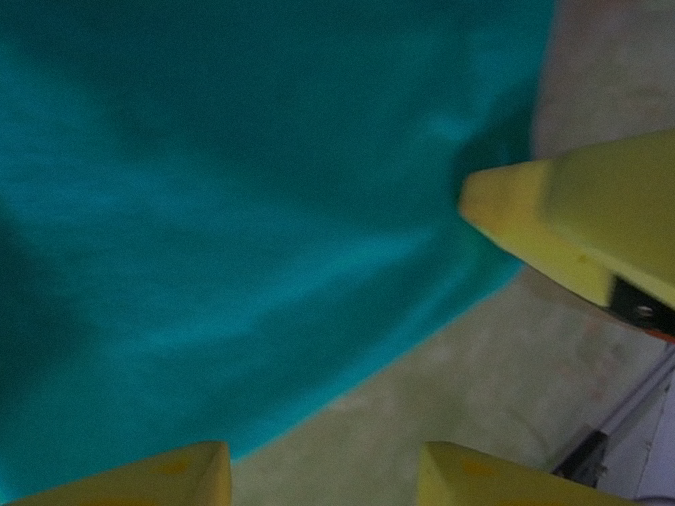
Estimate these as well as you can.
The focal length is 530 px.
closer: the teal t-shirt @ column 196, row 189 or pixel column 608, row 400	The teal t-shirt @ column 196, row 189.
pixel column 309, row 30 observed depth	0.133 m.
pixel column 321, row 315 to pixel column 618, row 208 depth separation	0.067 m.
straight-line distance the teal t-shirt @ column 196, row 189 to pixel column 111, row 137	0.022 m.
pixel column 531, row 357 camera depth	0.304 m.
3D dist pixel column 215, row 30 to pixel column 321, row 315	0.084 m.
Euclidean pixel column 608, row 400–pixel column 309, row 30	0.440 m.
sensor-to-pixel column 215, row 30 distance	0.116 m.
